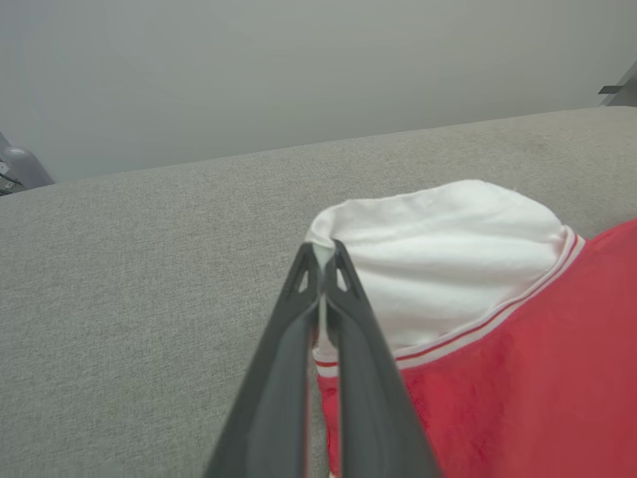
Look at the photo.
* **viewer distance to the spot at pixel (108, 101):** 43.0 centimetres
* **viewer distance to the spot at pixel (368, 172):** 31.7 centimetres
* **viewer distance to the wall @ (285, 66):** 45.2 centimetres
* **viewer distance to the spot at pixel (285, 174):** 31.0 centimetres
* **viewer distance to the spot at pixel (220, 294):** 22.7 centimetres
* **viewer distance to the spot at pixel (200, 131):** 50.5 centimetres
